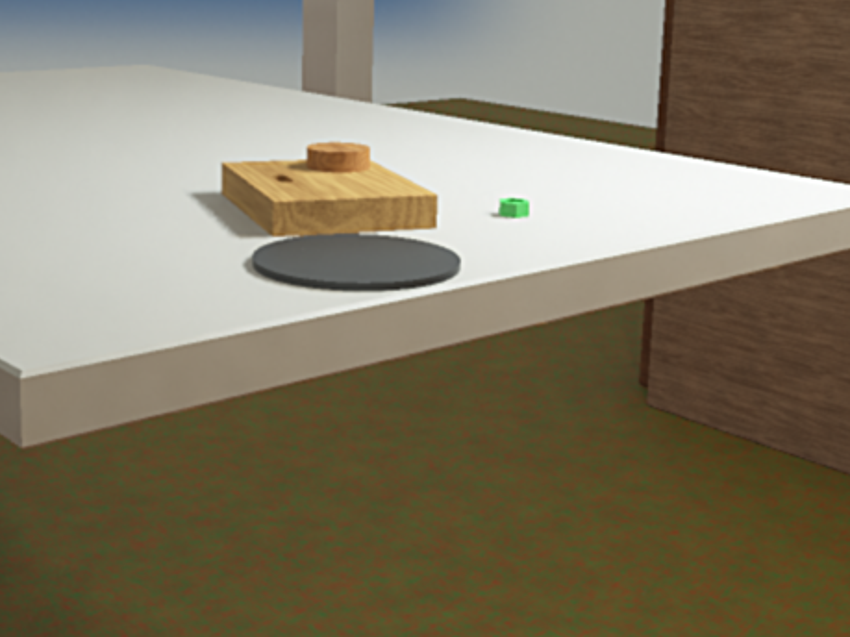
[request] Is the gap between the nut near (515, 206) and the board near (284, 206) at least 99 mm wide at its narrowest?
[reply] no
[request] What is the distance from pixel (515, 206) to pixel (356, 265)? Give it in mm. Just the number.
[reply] 159
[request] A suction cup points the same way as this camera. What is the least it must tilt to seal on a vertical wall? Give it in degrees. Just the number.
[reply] 16
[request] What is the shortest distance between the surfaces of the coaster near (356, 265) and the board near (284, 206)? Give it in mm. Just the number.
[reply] 16
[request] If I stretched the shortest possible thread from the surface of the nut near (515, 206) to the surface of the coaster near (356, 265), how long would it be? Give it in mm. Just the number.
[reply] 93
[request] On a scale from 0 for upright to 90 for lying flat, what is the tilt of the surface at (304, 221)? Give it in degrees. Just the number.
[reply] 0
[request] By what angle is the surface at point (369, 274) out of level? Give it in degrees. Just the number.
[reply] 1
